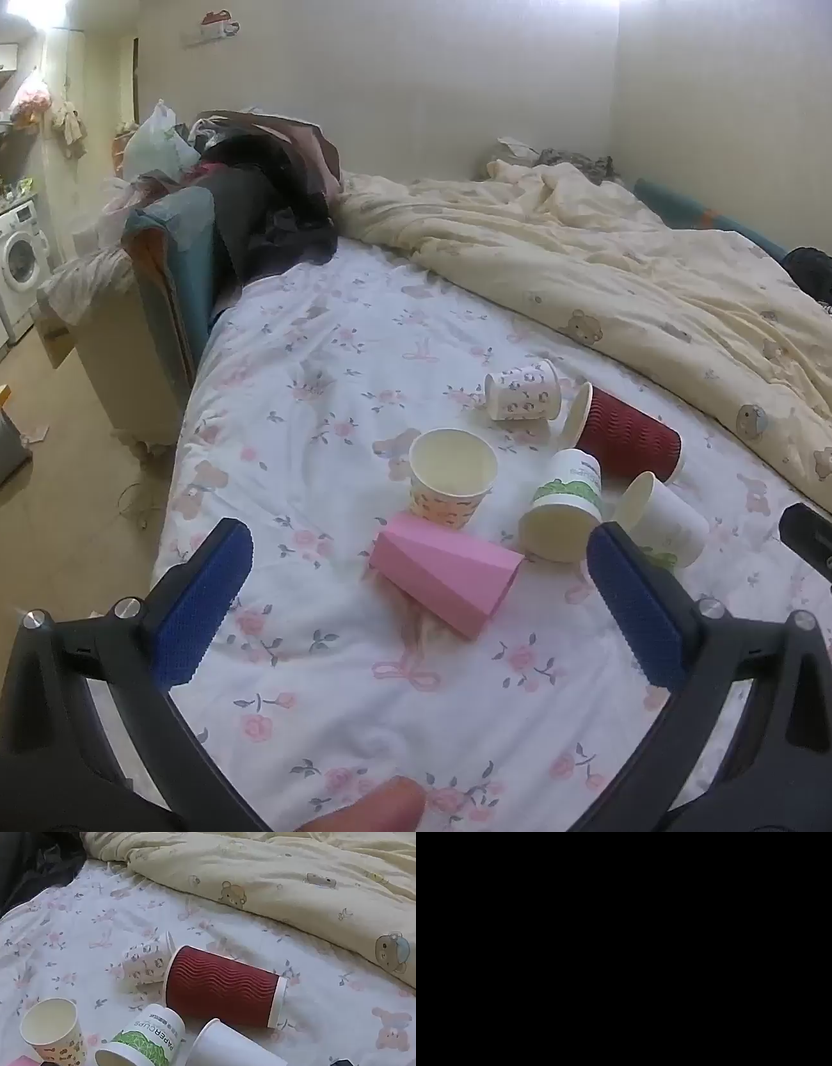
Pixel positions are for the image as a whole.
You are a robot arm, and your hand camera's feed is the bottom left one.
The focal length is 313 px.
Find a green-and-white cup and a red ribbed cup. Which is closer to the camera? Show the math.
Green-and-white cup: pixel (140, 1051), depth ≈ 27.2 cm
Red ribbed cup: pixel (223, 987), depth ≈ 32.7 cm
Depths: 27.2 < 32.7
Closer: green-and-white cup
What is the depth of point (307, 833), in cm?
68.7
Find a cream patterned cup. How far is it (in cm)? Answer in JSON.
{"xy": [52, 1033], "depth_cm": 31.2}
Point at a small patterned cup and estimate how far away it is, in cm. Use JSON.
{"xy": [146, 962], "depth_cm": 40.3}
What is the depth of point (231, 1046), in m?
0.27
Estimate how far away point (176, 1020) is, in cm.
31.6
